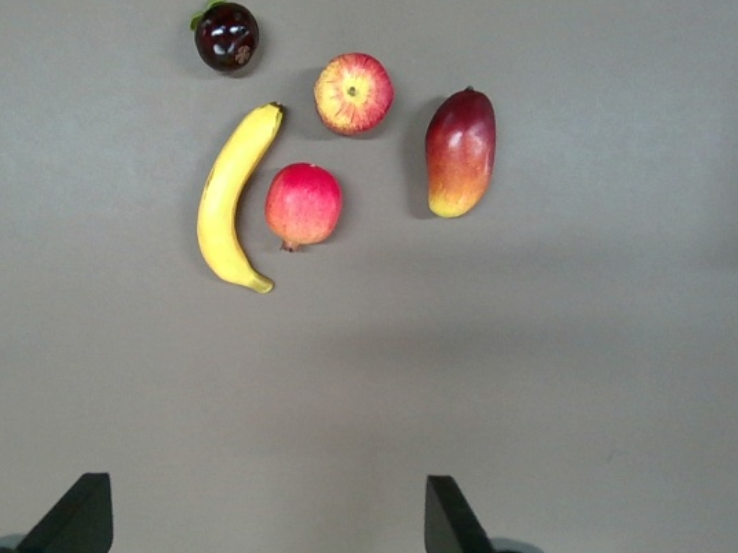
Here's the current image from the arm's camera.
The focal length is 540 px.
whats the distance gripper tips -> the banana at column 232, row 197 407 millimeters
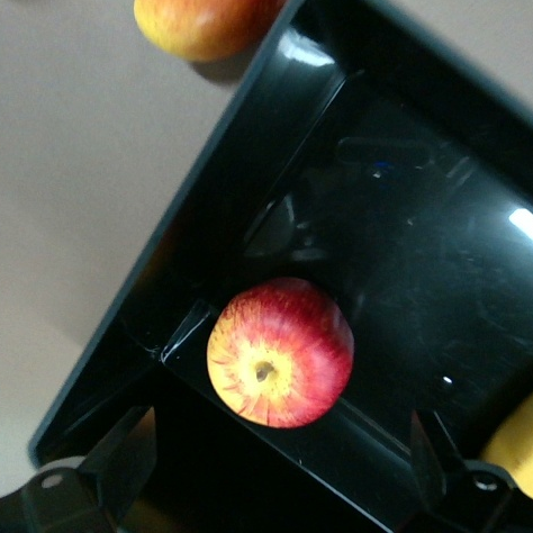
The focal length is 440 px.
whats the distance gripper tips -> the apple 42 millimeters
